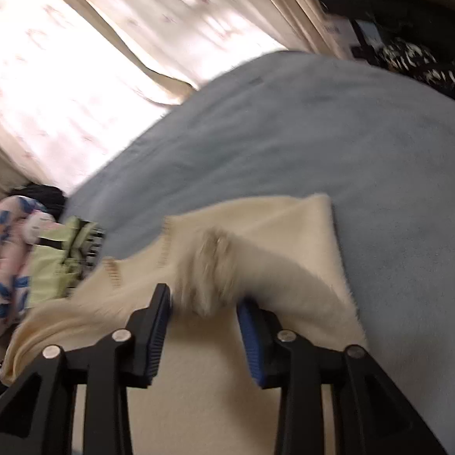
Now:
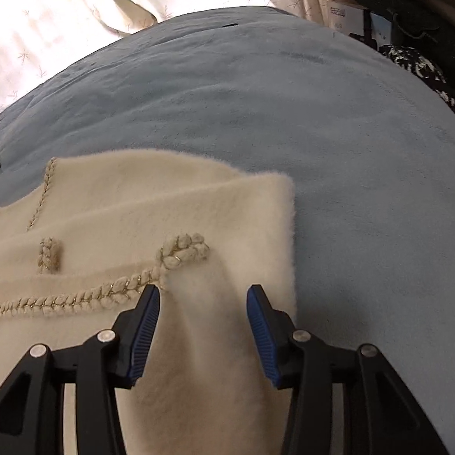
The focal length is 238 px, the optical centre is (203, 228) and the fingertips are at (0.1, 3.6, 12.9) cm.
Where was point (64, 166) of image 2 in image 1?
[178, 220]
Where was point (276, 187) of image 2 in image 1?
[320, 203]
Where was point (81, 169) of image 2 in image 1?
[194, 220]
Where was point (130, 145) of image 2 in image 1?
[225, 198]
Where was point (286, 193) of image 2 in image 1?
[327, 206]
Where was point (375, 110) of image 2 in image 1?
[375, 127]
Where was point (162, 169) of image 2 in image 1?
[252, 209]
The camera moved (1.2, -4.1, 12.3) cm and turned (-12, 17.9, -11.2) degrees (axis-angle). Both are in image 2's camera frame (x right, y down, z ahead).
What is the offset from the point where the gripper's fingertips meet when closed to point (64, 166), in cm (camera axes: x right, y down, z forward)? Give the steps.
In image 1: (178, 220)
Lens distortion: too large to triangulate
Depth by eye ≈ 24.0 cm
Right of the camera ≈ -16.4 cm
Down from the camera ≈ -7.4 cm
From the fingertips = (right, down, depth) − fingertips = (-16.4, -7.4, 24.0) − (0.1, 3.6, 12.9) = (-16.5, -11.0, 11.1) cm
Would the fingertips close on that exact spot? no
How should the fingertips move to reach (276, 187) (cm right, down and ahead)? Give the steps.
In image 1: (320, 203)
Lens distortion: too large to triangulate
Depth by eye ≈ 15.8 cm
Right of the camera ≈ 5.1 cm
Down from the camera ≈ -2.9 cm
From the fingertips = (right, down, depth) − fingertips = (5.1, -2.9, 15.8) − (0.1, 3.6, 12.9) = (5.0, -6.5, 2.9) cm
Would the fingertips close on that exact spot? no
